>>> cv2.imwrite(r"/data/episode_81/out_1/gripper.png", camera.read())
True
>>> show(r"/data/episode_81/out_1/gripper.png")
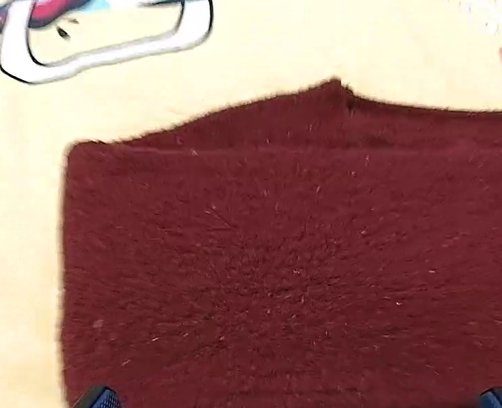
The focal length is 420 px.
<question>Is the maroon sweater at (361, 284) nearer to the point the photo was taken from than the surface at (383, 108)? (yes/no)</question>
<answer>yes</answer>
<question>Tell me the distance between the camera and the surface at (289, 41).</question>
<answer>~336 mm</answer>
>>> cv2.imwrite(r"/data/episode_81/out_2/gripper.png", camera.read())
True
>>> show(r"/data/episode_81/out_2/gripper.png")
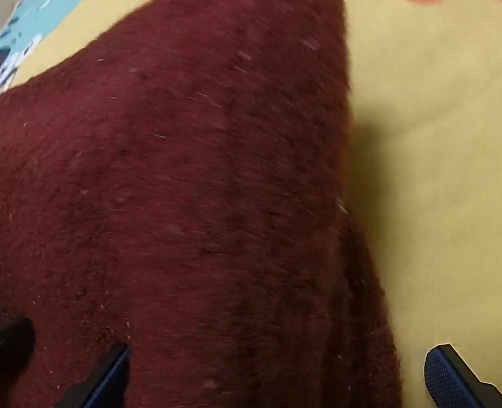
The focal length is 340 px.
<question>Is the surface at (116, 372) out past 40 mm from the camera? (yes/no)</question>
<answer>yes</answer>
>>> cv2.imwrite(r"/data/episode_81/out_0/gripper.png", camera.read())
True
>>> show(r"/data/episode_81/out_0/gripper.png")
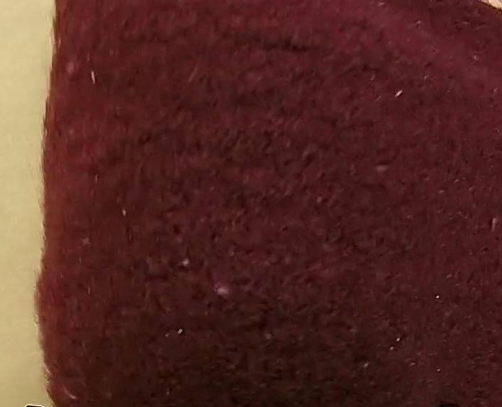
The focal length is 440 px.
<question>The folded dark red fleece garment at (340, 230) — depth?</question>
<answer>~111 mm</answer>
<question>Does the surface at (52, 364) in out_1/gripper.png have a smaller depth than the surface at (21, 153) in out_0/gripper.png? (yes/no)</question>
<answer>no</answer>
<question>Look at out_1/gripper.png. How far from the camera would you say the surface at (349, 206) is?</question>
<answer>~218 mm</answer>
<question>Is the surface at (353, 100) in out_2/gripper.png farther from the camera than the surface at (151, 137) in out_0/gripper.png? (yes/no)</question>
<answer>yes</answer>
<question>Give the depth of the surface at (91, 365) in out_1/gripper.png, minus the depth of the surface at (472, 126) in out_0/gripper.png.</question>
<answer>27 mm</answer>
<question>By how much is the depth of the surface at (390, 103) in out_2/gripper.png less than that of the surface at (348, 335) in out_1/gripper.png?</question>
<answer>43 mm</answer>
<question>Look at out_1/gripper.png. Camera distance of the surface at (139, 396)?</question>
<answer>~162 mm</answer>
